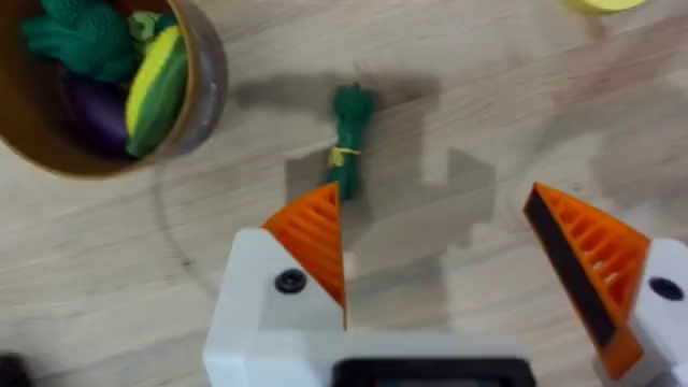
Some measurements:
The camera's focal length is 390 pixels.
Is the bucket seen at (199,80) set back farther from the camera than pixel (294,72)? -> No
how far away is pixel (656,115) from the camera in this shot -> 35 centimeters
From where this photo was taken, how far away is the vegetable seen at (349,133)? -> 33 centimeters
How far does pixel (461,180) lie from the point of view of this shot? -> 35 centimeters
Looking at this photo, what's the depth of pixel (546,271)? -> 36 centimeters
